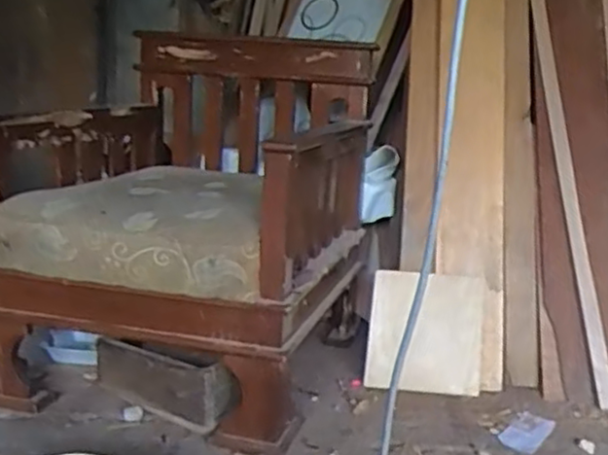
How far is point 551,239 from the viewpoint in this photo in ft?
5.395

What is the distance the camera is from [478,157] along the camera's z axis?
165.2 cm

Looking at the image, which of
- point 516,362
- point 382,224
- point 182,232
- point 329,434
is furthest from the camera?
point 382,224

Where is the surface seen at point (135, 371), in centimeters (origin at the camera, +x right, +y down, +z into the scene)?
(-33.8, 29.1, 141.1)

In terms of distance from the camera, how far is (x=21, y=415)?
4.583ft

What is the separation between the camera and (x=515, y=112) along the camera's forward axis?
5.612 feet

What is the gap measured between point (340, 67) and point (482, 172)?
1.445 ft

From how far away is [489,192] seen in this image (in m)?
1.639

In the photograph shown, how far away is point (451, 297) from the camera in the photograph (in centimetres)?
156.7

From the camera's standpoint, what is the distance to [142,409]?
4.604 ft

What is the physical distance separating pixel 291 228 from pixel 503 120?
2.016 feet

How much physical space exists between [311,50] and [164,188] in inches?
20.48

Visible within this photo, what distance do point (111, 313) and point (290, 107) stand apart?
32.92 inches

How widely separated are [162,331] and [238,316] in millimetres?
159

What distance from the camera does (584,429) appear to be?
1.386m

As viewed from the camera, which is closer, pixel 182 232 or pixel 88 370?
pixel 182 232

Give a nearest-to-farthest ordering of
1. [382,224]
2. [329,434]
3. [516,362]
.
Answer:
[329,434], [516,362], [382,224]

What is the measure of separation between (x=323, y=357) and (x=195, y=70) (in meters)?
0.819

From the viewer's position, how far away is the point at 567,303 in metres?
1.591

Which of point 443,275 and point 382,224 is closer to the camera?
point 443,275

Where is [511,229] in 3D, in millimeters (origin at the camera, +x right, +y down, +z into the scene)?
(510, 6, 1633)

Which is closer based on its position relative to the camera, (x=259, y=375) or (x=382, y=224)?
(x=259, y=375)

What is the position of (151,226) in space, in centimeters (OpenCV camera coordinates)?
(-27.6, -0.3, 126.0)
